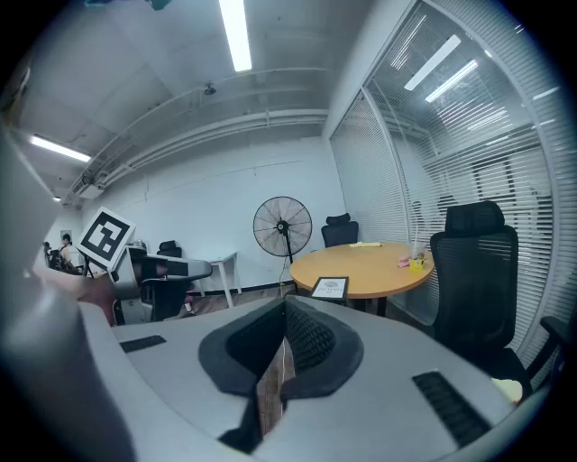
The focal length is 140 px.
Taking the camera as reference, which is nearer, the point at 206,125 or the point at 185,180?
the point at 206,125

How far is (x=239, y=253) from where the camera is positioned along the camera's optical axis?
7.288ft

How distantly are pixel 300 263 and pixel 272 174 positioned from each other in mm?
1770

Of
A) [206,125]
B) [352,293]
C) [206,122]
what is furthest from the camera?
[206,122]

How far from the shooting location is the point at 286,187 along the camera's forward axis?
7.416ft

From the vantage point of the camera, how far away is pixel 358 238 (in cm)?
181.1

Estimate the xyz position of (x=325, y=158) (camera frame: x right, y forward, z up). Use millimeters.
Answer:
(703, 2275, 1264)

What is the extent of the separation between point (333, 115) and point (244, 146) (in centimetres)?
162.2

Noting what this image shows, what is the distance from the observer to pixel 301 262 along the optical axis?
105.4cm

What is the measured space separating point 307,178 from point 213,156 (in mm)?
1822

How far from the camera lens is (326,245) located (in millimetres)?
1868

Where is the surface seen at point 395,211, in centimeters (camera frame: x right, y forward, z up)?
(101.7, 108.4, 15.4)

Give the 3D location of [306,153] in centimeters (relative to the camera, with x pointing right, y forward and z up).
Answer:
(36.0, 229.0, 134.6)

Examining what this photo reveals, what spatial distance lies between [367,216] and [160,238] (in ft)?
11.697

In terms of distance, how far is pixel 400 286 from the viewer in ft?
1.395

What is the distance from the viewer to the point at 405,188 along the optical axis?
941 mm

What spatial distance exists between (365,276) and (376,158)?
1249 millimetres

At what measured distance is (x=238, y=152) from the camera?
2.256 m

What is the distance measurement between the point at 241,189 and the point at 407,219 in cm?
232.5

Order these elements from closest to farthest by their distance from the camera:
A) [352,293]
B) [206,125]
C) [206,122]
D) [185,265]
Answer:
1. [185,265]
2. [352,293]
3. [206,125]
4. [206,122]

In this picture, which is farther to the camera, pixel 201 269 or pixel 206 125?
pixel 206 125

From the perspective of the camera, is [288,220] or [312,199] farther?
[312,199]

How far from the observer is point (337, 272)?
715 millimetres
